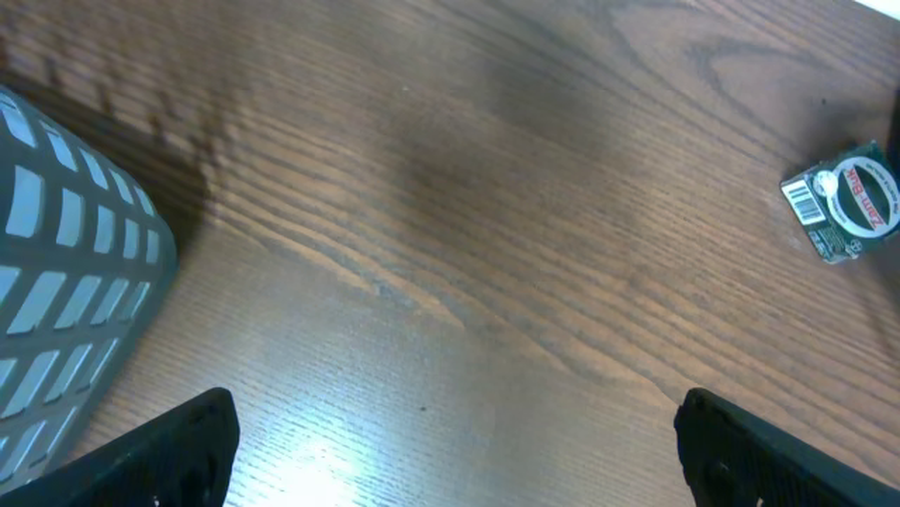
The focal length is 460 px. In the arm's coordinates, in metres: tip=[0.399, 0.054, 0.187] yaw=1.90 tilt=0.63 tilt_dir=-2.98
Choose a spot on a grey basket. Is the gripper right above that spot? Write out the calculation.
Grey basket: at (89, 262)
Spot straight below the gripper: (413, 358)
Offset right in the picture ≈ -0.137 m
Offset up in the picture ≈ 0.044 m
Picture right, in the arm's axes = (cos(yaw), sin(yaw)) = (cos(1.90), sin(1.90)) = (-0.323, 0.946)
Picture up, in the arm's axes = (-sin(yaw), cos(yaw)) = (-0.946, -0.323)
Move = offset right × picture right + offset up × picture up = -0.137 × (-0.323, 0.946) + 0.044 × (-0.946, -0.323) = (0.003, -0.144) m
Target = tip + move = (0.399, 0.054) + (0.003, -0.144) = (0.402, -0.090) m
Distance to move = √(0.003² + (-0.144)²) = 0.144 m
Lined up (within 0.02 m)? 0.144 ≥ 0.02, so no
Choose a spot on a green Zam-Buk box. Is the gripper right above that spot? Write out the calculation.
Green Zam-Buk box: at (841, 196)
Spot straight below the gripper: (413, 358)
Offset right in the picture ≈ 0.285 m
Offset up in the picture ≈ 0.109 m
Picture right, in the arm's axes = (cos(yaw), sin(yaw)) = (cos(1.90), sin(1.90)) = (-0.323, 0.946)
Picture up, in the arm's axes = (-sin(yaw), cos(yaw)) = (-0.946, -0.323)
Move = offset right × picture right + offset up × picture up = 0.285 × (-0.323, 0.946) + 0.109 × (-0.946, -0.323) = (-0.195, 0.234) m
Target = tip + move = (0.399, 0.054) + (-0.195, 0.234) = (0.204, 0.288) m
Distance to move = √((-0.195)² + 0.234²) = 0.305 m
Lined up (within 0.02 m)? 0.305 ≥ 0.02, so no
